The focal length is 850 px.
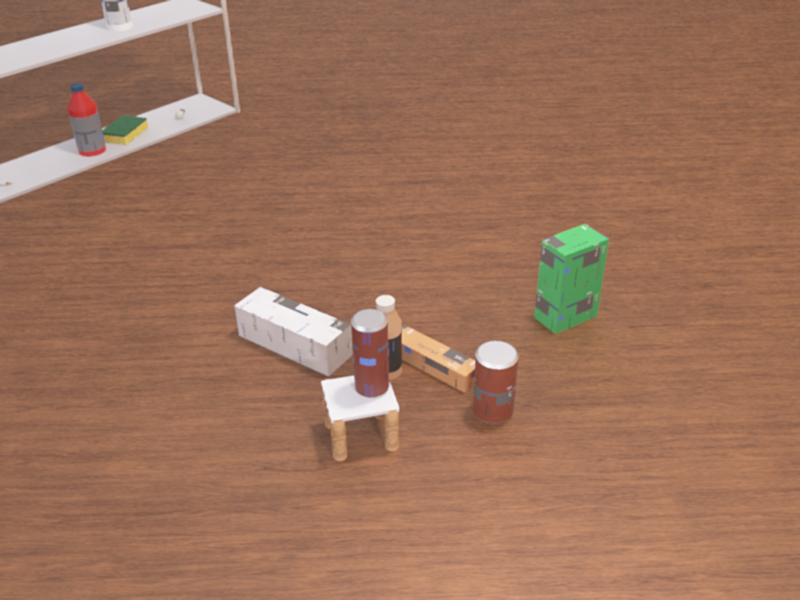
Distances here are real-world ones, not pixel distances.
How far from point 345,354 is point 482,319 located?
0.275m

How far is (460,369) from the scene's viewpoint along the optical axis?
4.625 ft

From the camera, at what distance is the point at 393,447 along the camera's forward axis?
4.288ft

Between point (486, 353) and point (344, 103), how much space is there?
51.48 inches

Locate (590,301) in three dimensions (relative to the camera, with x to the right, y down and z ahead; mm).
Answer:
(348, 3, 1549)

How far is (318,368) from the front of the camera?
1460mm

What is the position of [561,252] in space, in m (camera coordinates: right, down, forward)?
(0.276, -0.081, 1.450)

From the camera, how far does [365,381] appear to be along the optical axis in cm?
125.9

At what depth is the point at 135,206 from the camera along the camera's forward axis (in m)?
1.944

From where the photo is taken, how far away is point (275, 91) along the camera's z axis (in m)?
2.489

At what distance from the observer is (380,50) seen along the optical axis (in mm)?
2760

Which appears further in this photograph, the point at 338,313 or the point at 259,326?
the point at 338,313

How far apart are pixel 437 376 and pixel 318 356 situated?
0.674ft

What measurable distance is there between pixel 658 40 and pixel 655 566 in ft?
6.984

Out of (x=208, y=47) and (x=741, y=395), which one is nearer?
(x=741, y=395)

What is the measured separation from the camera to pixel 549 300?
5.001ft

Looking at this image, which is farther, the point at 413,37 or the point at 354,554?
the point at 413,37
